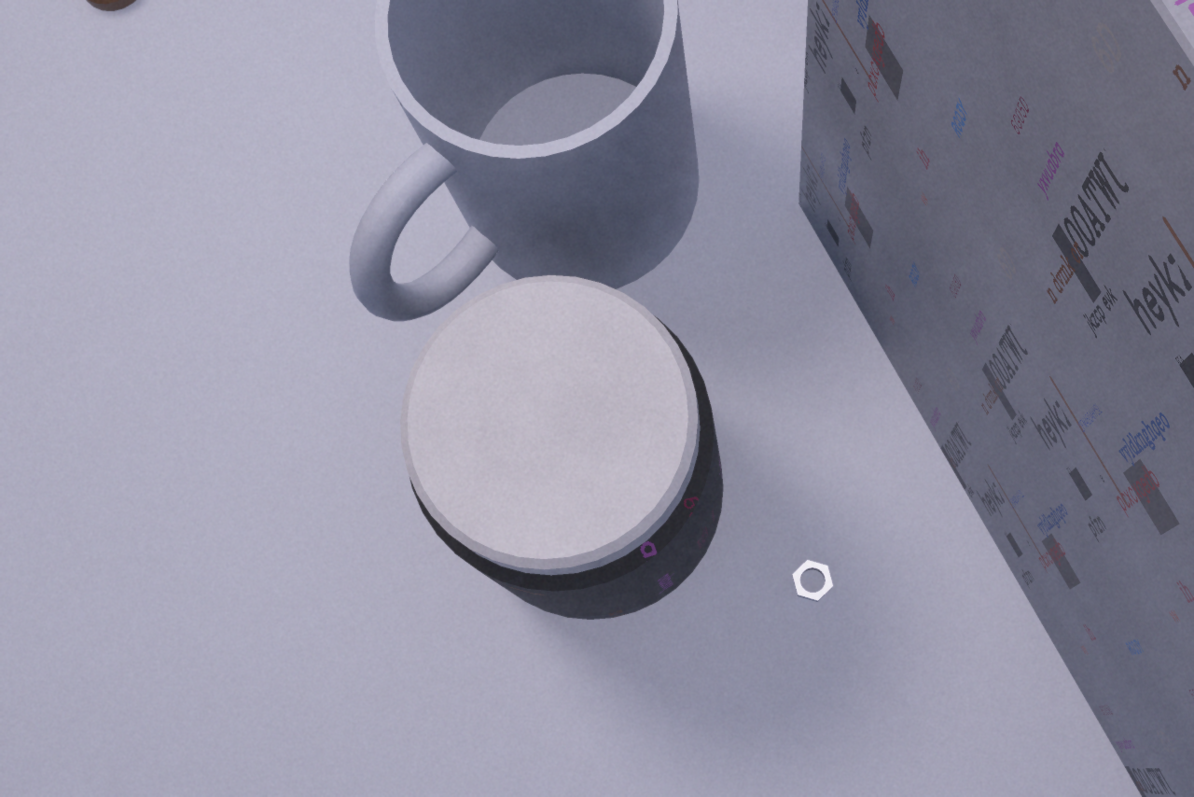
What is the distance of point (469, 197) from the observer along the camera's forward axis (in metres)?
0.414

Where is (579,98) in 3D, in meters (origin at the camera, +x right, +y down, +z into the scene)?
(-0.005, -0.087, 0.487)

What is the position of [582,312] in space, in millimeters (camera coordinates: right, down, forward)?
(-3, -19, 371)

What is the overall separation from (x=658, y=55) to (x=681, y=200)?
3.37 inches

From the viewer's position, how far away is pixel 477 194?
40.6 cm

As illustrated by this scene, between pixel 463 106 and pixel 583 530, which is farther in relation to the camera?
pixel 463 106

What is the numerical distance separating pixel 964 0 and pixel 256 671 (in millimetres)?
290

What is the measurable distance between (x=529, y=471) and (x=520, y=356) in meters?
0.026

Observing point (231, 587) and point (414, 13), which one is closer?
point (414, 13)

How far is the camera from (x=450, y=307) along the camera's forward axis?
1.579 feet

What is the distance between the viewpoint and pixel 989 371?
36.1cm

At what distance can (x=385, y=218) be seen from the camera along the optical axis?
1.274 feet

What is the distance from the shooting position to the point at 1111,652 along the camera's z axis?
38.4cm

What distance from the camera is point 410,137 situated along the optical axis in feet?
1.620

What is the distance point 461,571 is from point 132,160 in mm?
160

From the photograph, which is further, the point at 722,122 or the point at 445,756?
the point at 722,122

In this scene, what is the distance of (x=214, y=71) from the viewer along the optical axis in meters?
0.505

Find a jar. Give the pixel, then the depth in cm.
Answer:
(564, 446), 36.5 cm
